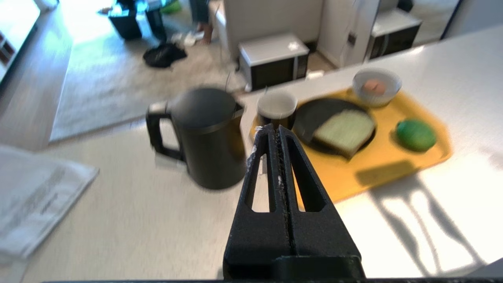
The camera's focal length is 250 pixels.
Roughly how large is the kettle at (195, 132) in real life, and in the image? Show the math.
Physical size ≈ 19.6 cm
Opposite edges: (193, 89), (198, 183)
Size in the image = √((198 - 193)² + (183 - 89)²) = 94 px
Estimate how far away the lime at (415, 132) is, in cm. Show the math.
Physical size ≈ 7.1 cm
Opposite edges: (415, 119), (415, 151)
Size in the image = 151 - 119 = 32 px
Depth = focal length × physical size / size in the image = 250 × 7.1 / 32 = 55.5 cm
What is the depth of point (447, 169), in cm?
55.4
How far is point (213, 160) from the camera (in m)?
0.477
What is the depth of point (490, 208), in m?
0.490
